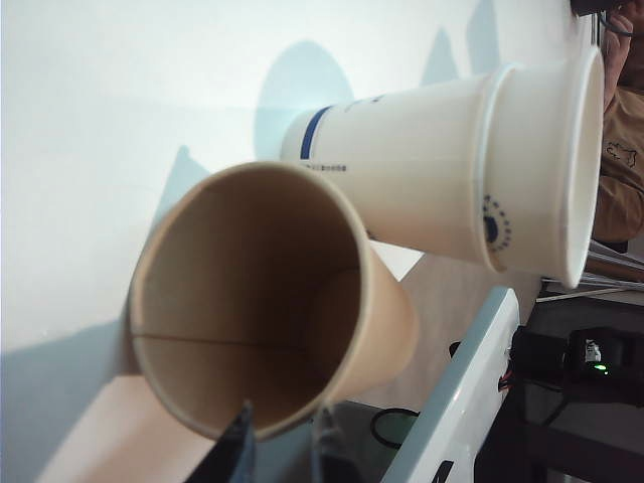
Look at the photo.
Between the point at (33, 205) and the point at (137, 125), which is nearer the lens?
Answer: the point at (33, 205)
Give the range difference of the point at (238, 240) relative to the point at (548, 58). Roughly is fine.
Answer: about -44 centimeters
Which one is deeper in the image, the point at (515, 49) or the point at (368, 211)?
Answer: the point at (515, 49)
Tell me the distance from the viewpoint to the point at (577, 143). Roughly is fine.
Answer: about 12 centimeters
